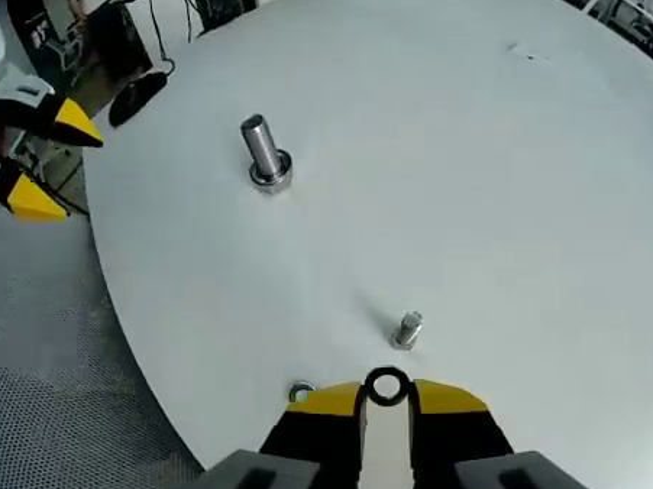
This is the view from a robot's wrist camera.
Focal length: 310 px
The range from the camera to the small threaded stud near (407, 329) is 14.3cm.
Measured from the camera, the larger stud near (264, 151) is 21.6cm away.
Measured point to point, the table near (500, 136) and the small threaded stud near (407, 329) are 22.2cm apart.
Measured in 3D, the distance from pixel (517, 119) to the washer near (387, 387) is 28.9cm.
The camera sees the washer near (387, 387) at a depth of 17.5cm.
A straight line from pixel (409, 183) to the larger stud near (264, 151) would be 11.7cm long.
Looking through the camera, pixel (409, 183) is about 23.8cm away.
